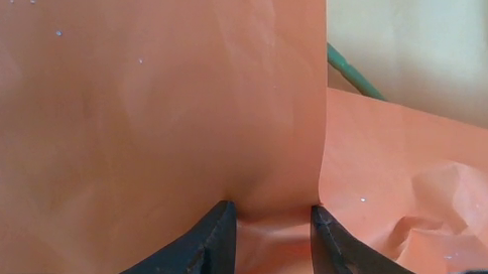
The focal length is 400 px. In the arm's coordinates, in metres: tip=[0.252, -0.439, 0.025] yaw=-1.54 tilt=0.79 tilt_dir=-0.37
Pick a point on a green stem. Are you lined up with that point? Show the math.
Green stem: at (353, 76)
Where the gripper would land if lowered vertically: (268, 209)
Error right in the picture ≈ 0.039 m
Error up in the picture ≈ 0.052 m
Picture right, in the arm's axes = (cos(yaw), sin(yaw)) = (cos(-1.54), sin(-1.54)) = (0.031, -1.000)
Picture up, in the arm's axes = (-sin(yaw), cos(yaw)) = (1.000, 0.031)
Move = error right × picture right + error up × picture up = 0.039 × (0.031, -1.000) + 0.052 × (1.000, 0.031) = (0.053, -0.037) m
Goal = tip + move = (0.252, -0.439) + (0.053, -0.037) = (0.305, -0.476) m
Length of the move = √(0.053² + (-0.037)²) = 0.065 m
Lined up (within 0.02 m)? 0.065 ≥ 0.02, so no
